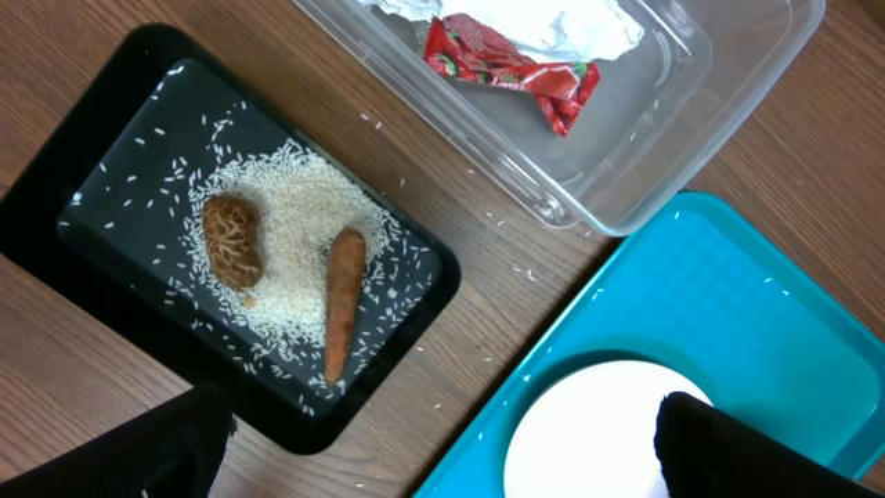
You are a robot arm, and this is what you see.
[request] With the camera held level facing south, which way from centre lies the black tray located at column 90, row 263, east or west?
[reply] east
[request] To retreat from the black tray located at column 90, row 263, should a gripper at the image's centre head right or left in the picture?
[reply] right
